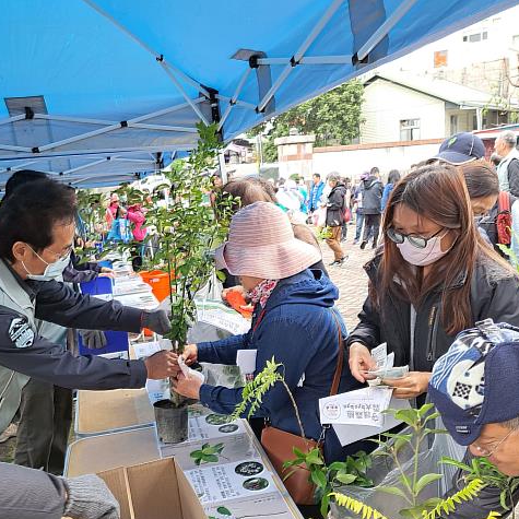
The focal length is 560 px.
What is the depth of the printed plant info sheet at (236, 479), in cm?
178.4
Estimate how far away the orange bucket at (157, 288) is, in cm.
337.1
